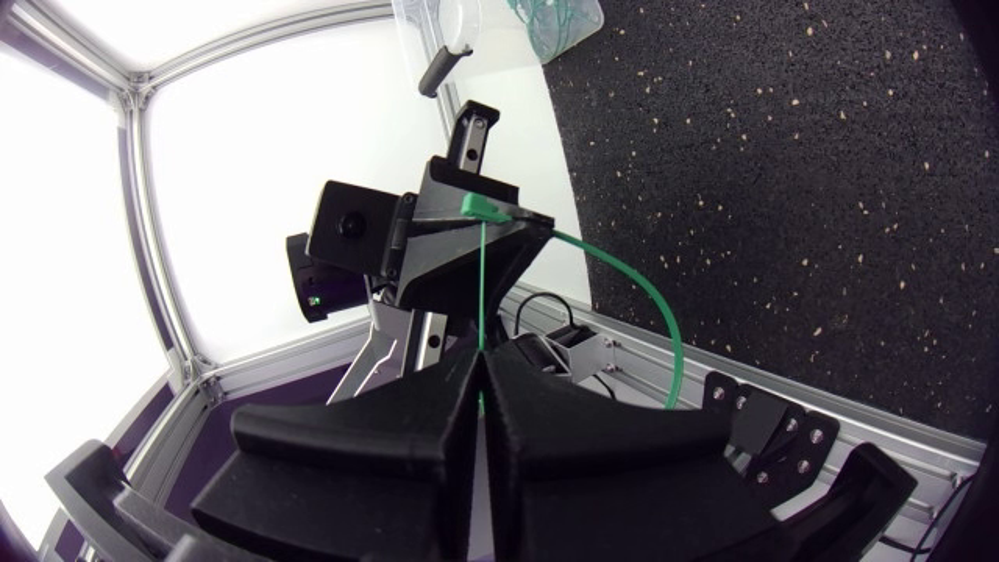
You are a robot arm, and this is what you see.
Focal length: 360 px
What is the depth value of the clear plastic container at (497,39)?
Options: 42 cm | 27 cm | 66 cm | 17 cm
27 cm
